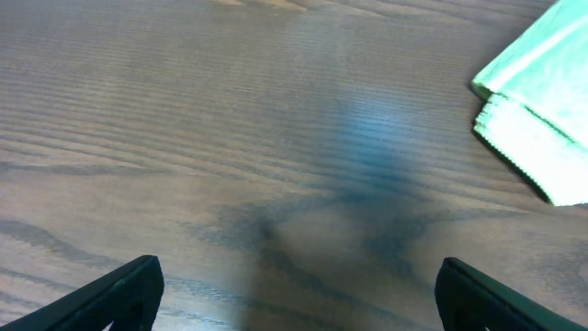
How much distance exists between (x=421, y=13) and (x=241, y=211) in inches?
9.88

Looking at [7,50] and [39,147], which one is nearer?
[39,147]

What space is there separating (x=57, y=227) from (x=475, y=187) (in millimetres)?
290

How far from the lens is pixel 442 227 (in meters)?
0.20

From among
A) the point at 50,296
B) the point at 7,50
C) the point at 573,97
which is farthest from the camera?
the point at 7,50

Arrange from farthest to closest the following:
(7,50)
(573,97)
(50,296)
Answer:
(7,50)
(573,97)
(50,296)

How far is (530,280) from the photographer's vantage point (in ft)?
0.60

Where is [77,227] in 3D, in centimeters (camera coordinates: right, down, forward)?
(-14.8, 4.2, 20.0)

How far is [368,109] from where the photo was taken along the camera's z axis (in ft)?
0.78

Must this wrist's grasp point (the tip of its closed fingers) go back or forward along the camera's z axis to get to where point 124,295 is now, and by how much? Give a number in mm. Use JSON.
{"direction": "back", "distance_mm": 19}

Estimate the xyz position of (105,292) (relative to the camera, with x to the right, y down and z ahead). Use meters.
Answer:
(-0.045, 0.030, 0.069)

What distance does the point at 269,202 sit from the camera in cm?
20.6

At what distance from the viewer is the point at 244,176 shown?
0.703 ft

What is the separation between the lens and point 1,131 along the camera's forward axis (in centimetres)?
23.2

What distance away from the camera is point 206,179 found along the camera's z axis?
214mm

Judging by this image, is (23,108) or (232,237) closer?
(232,237)

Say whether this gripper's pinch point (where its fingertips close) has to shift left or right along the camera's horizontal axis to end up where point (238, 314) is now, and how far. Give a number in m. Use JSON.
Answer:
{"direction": "left", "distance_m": 0.034}

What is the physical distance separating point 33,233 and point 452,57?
350 mm

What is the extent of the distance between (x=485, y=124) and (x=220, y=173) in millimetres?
204

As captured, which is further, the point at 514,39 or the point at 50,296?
the point at 514,39

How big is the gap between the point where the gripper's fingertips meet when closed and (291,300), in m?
0.10

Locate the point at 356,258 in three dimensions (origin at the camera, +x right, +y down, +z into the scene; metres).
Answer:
(0.039, 0.059, 0.190)

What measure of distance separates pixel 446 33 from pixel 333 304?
25.4cm

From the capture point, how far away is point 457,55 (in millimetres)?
262

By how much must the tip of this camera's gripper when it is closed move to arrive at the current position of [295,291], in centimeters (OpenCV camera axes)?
(0.0, 4.3, 8.7)

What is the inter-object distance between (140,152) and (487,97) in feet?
0.91

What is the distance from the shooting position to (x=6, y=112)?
24.0 cm
